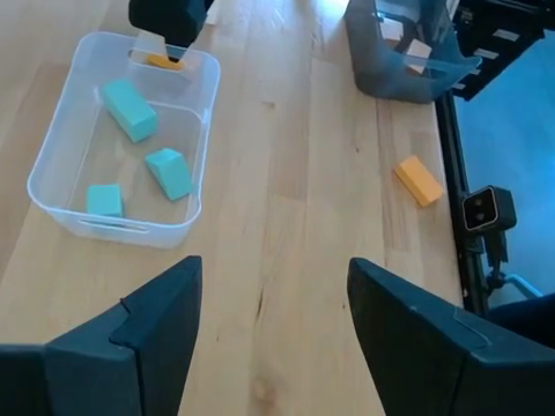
Is the target, the orange block at (x=416, y=178), left or right of where the fingers are? Answer in JSON.
Answer: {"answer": "right"}
How far apart are the fingertips and the white plastic tub at (x=88, y=156) (mm)? Answer in JSON.
Answer: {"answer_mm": 350}
By how much should the gripper move forward to bring its tips level with the orange block at (x=416, y=178) (mm)? Answer in JSON.
Answer: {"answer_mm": 357}
